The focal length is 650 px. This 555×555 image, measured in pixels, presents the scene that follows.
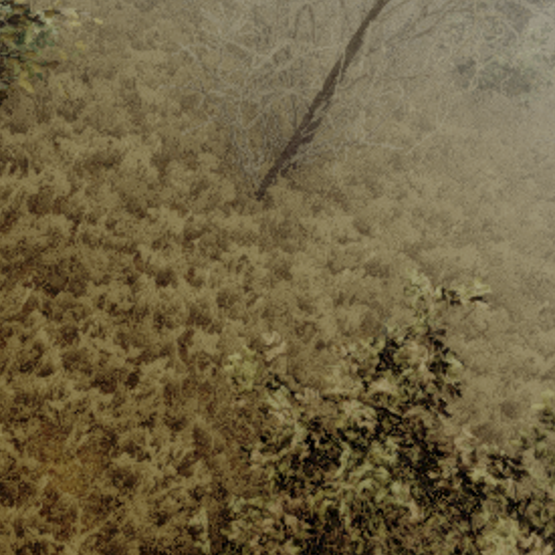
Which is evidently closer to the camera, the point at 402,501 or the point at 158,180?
the point at 402,501

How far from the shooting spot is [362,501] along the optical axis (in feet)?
11.9

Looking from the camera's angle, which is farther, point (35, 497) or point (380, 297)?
point (380, 297)

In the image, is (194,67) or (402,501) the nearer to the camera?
(402,501)

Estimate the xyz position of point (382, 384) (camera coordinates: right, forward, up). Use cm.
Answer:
(53, 343, -51)

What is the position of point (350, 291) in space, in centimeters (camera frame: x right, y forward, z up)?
(96, 883, -13)

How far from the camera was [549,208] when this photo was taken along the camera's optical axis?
1319 cm

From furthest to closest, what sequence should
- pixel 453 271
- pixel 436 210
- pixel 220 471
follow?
pixel 436 210 > pixel 453 271 > pixel 220 471

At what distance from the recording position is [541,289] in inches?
432

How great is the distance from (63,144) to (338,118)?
368 cm

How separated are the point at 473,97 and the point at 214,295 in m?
11.2

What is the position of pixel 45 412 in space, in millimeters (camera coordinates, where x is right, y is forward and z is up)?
(-2126, 6024, -1188)

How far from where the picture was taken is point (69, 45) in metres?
9.28

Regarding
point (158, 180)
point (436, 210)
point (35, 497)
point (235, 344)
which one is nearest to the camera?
point (35, 497)

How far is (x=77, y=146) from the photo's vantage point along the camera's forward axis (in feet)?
27.2

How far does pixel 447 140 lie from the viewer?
43.7 feet

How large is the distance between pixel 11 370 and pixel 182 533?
2.18 meters

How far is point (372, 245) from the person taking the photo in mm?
9421

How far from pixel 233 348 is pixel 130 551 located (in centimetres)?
249

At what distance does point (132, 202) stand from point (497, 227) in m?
6.88

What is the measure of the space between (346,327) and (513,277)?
3.67 meters

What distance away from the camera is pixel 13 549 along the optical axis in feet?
16.9

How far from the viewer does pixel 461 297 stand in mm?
3789
